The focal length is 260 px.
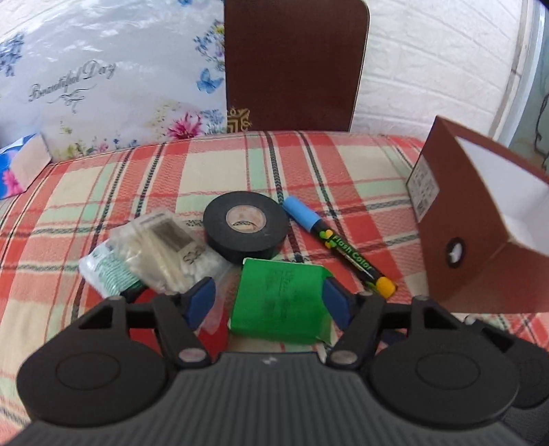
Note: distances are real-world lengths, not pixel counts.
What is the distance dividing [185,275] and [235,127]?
28.2 centimetres

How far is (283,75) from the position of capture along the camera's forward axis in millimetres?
324

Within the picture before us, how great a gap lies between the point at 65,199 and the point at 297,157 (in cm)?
30.6

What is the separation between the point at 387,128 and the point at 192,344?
50.5 cm

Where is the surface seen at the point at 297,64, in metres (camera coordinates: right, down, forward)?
(0.043, -0.223, 0.314)

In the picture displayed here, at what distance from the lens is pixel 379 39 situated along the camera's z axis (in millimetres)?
311

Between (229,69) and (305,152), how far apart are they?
159 millimetres

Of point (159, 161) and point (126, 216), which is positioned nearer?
point (126, 216)

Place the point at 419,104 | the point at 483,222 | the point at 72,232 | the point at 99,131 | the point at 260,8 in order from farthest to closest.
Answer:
1. the point at 419,104
2. the point at 99,131
3. the point at 260,8
4. the point at 72,232
5. the point at 483,222

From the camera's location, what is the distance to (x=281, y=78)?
0.327 m

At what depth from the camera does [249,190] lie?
27.6 cm

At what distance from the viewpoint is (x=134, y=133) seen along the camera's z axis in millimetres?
338

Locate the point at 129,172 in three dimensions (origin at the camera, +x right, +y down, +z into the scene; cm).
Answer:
(-17.3, -6.1, 28.5)

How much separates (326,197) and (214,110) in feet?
0.681

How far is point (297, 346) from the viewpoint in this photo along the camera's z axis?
0.549 feet

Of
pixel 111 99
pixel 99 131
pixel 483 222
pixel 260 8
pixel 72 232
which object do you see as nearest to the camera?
pixel 483 222

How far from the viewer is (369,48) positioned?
32.3 centimetres

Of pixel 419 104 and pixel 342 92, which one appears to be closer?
pixel 342 92

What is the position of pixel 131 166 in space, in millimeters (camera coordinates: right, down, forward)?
(-175, -70, 294)

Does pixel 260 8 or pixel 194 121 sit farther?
pixel 194 121

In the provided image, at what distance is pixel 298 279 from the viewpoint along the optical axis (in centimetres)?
18.0

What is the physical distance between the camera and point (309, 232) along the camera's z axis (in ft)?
0.793

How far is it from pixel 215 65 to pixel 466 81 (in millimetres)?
519
